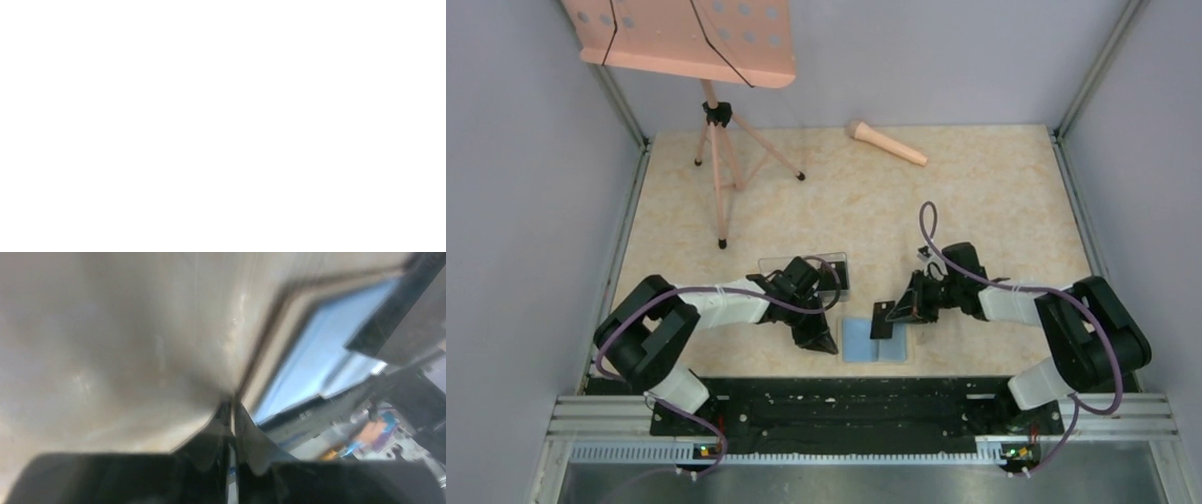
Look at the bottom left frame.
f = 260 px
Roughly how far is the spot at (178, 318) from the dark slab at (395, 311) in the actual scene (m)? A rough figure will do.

0.13 m.

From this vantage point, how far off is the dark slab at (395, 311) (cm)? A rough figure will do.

15 cm.

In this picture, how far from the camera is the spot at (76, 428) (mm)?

97 mm.

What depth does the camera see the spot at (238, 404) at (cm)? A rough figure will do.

14 cm.

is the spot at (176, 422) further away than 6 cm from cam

Yes.

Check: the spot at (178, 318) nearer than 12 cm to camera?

Yes.

